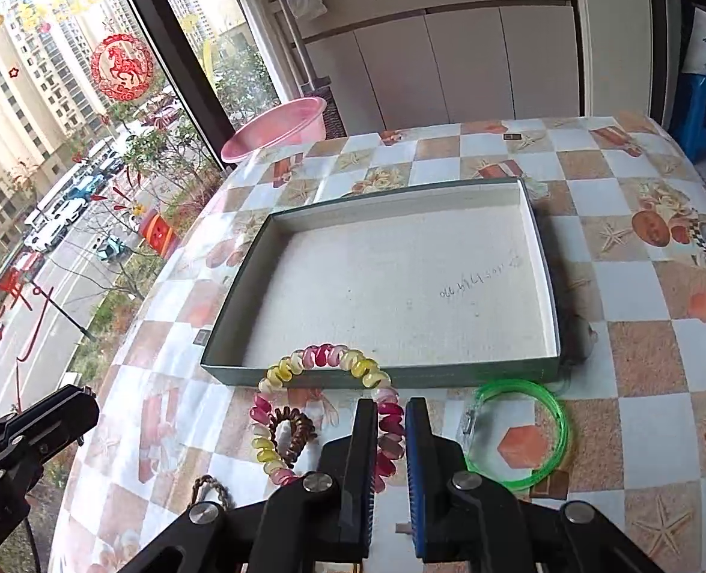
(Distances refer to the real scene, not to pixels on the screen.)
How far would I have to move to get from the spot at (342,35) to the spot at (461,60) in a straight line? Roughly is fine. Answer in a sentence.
The estimated distance from the spot at (461,60) to the spot at (342,35) is 0.5 m.
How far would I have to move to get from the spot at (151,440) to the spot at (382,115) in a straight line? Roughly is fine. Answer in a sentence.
The estimated distance from the spot at (382,115) to the spot at (151,440) is 1.6 m.
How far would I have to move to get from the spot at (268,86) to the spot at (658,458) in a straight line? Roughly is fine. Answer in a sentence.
The estimated distance from the spot at (658,458) to the spot at (268,86) is 1.8 m.
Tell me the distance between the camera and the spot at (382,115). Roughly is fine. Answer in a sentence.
The picture puts the spot at (382,115) at a depth of 1.5 m.
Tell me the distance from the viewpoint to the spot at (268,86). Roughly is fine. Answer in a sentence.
The spot at (268,86) is at a depth of 1.5 m.
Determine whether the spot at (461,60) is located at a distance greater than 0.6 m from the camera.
Yes.
